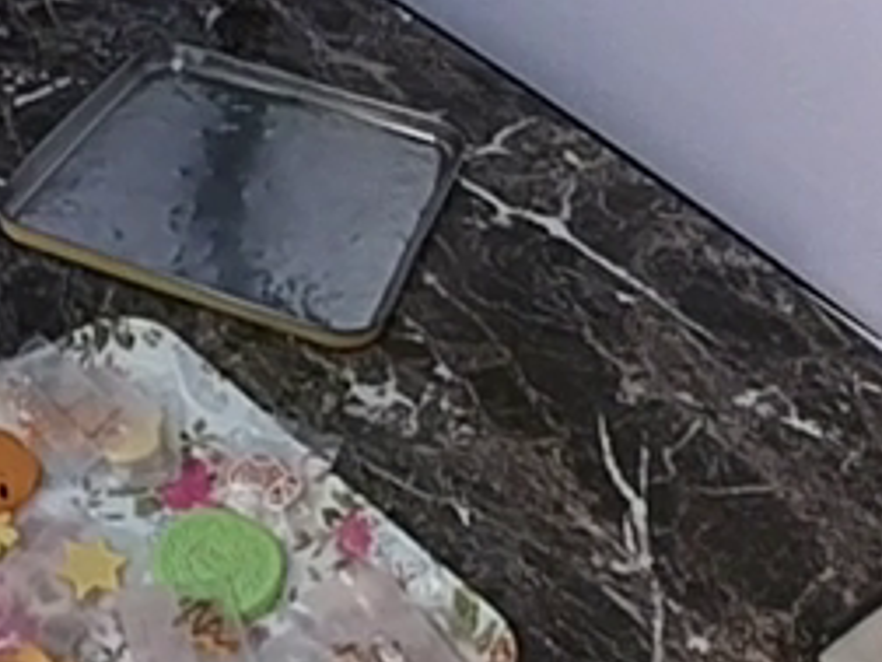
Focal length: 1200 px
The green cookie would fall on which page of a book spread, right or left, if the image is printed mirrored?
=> Right.
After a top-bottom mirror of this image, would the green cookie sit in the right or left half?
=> Left.
